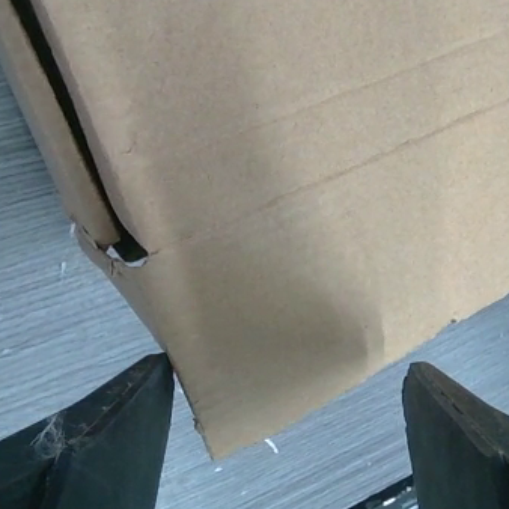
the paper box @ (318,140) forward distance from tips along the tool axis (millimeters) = 26
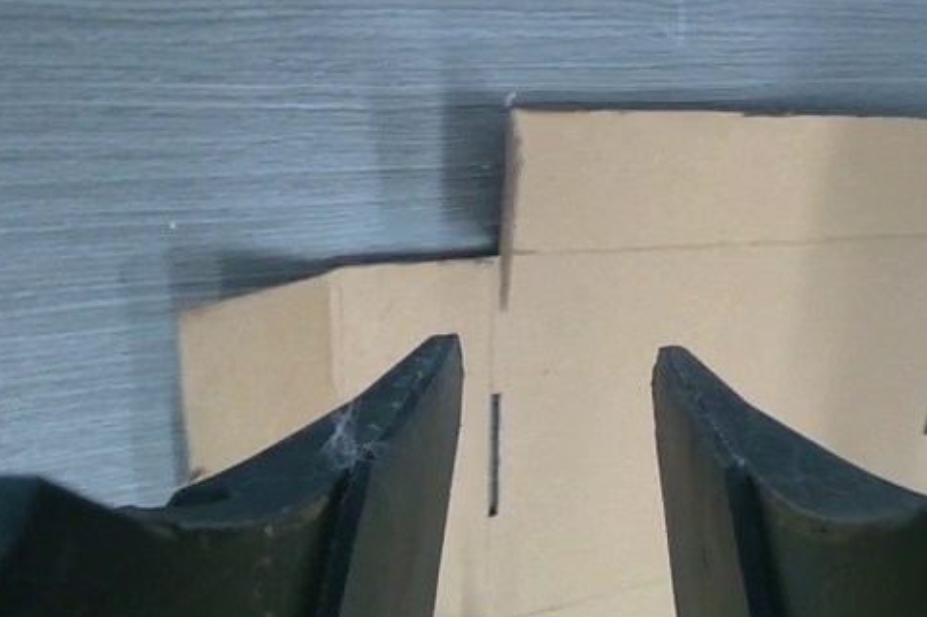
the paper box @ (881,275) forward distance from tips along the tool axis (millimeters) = 159
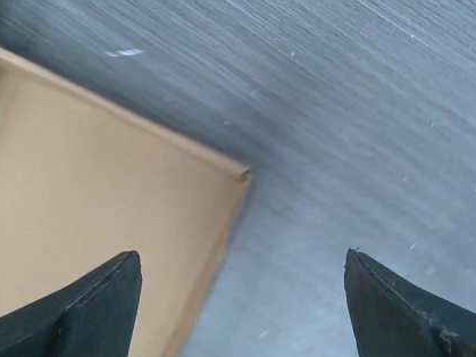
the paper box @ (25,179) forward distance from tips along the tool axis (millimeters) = 128
